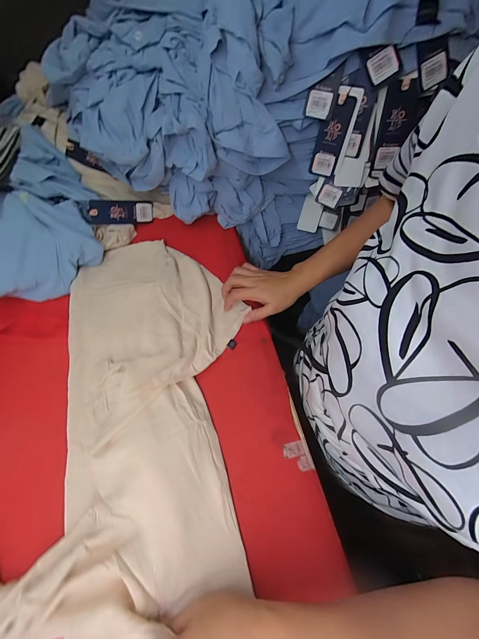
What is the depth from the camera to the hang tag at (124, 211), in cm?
54.9
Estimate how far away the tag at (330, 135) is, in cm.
45.3
